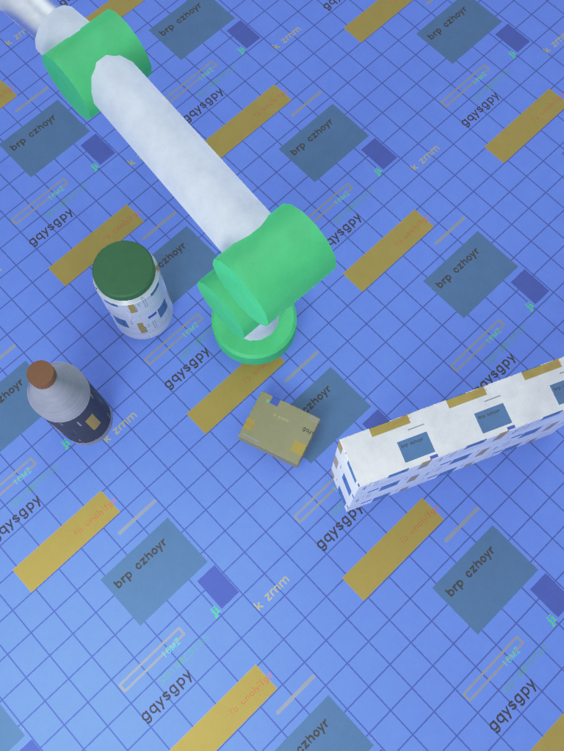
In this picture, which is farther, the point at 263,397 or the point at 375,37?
the point at 375,37

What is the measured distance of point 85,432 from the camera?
1.033m

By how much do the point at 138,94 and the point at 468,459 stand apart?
23.05 inches

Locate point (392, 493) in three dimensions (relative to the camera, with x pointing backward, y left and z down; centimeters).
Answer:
(-106.4, -14.5, 15.6)

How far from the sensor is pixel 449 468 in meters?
1.023

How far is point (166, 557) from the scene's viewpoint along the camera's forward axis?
104.8cm

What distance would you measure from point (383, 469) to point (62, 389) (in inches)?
14.69

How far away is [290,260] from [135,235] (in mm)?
437

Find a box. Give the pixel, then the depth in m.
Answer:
(279, 429), 1.069 m

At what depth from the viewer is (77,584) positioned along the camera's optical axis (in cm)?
104.0

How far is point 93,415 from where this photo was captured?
3.315 feet

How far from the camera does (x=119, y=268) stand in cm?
100.2

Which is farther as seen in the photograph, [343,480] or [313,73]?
[313,73]

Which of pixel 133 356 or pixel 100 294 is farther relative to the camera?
pixel 133 356

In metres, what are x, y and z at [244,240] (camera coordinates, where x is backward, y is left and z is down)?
(-0.832, 0.038, -0.139)

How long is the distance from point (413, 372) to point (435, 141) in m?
0.368

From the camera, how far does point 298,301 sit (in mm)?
1151

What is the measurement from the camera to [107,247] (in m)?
1.011
